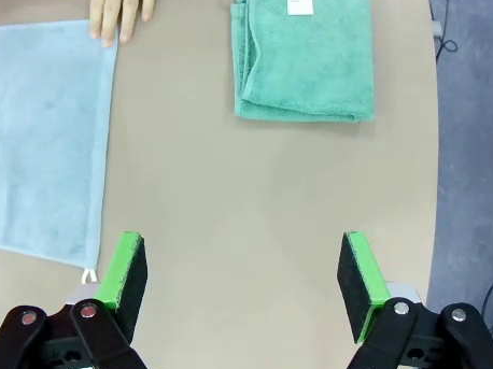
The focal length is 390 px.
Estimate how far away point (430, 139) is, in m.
0.479
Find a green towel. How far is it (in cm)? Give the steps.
Position in the image: (303, 68)
Opposite edges: (233, 50), (371, 50)
Size in the image = 371 − 233 = 138 px
Actual size ≈ 17.7 cm
Distance from the camera = focal length × actual size / size in the image = 390 × 17.7 / 138 = 50.0 cm
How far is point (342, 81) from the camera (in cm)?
46.2
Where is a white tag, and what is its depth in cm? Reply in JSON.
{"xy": [300, 4], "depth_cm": 47.8}
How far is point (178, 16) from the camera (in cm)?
50.6
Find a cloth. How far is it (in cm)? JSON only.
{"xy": [18, 107], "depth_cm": 50.8}
